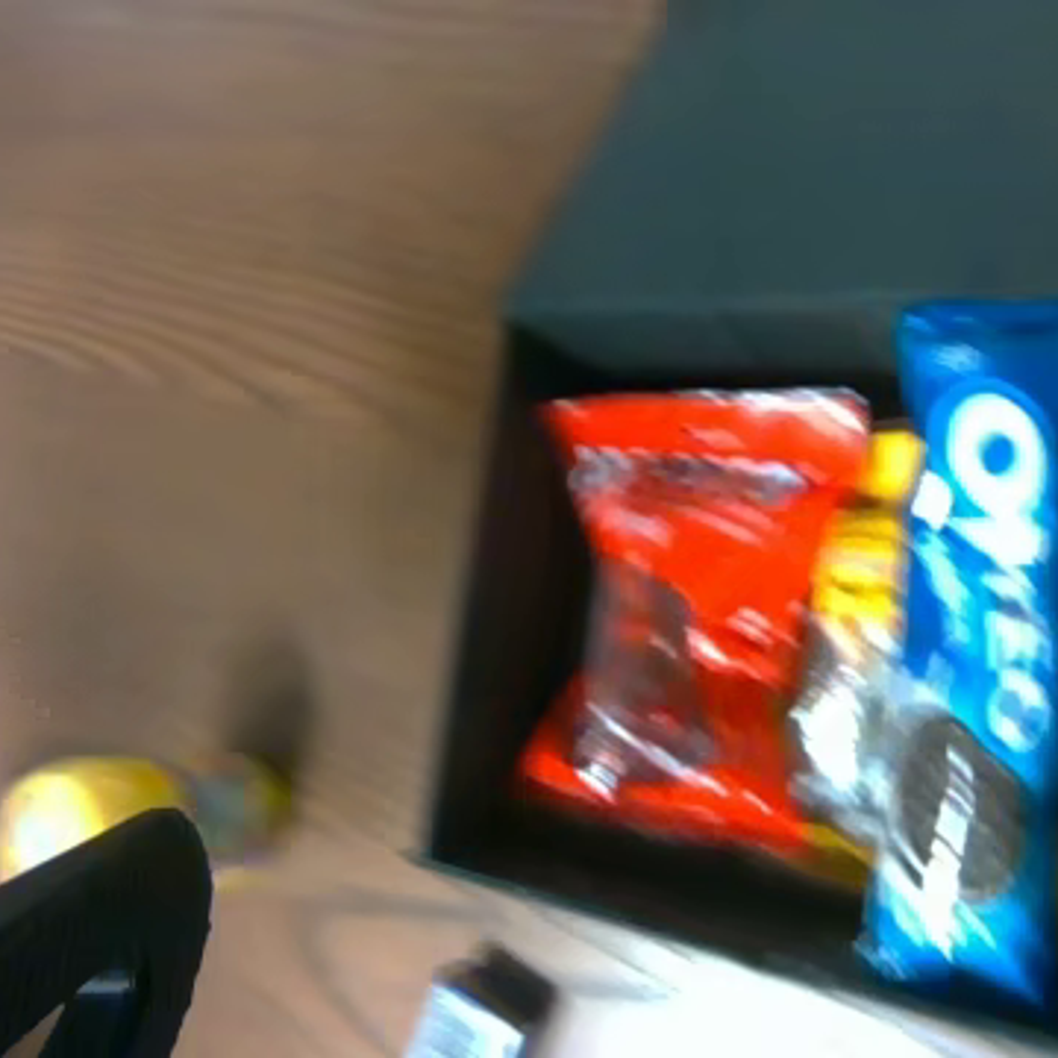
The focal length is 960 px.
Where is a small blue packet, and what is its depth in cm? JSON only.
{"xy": [1009, 362], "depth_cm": 23.5}
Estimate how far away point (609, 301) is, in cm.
29.9
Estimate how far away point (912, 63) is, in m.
0.32
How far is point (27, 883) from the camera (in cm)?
7.5
